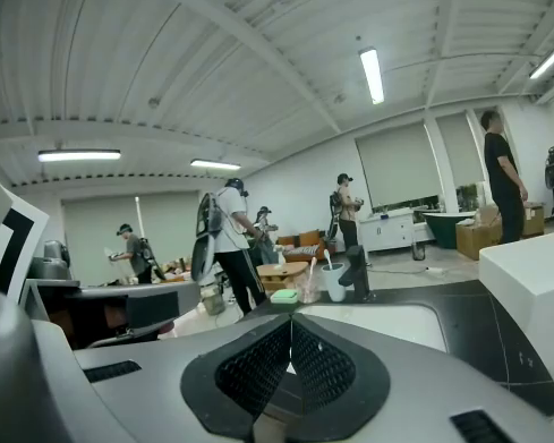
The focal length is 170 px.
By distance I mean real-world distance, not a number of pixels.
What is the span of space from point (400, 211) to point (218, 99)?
11.175 ft

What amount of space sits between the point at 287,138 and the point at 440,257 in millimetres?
3706

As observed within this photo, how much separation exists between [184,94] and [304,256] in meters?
3.374

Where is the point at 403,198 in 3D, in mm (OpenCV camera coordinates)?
(2587, -502, 2978)

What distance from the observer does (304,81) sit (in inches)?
73.65

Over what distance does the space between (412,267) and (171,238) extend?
513.3 cm

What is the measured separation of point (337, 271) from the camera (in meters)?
0.510

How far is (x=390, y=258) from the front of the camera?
101.76 inches

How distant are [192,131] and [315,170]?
269.1 cm

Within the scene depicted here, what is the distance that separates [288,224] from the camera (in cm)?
444.9

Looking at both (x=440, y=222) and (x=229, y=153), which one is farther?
(x=229, y=153)

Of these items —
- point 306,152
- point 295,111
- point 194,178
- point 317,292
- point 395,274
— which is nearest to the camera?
point 317,292

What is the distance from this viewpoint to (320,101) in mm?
2276

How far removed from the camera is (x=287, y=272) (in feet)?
6.669

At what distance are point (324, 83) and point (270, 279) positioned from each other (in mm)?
2810

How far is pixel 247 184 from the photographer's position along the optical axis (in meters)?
5.073

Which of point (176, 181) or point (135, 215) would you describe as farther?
point (176, 181)

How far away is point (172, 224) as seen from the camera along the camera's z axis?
4144 mm

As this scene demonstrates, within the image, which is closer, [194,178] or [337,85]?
[337,85]

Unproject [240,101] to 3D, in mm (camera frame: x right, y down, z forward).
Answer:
(-531, -1689, 2152)

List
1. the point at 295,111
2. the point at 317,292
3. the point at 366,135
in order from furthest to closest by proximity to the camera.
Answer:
the point at 366,135
the point at 295,111
the point at 317,292

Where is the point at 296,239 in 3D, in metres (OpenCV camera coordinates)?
(0.466, 0.438, 4.097)

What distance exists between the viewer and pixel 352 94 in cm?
229.2
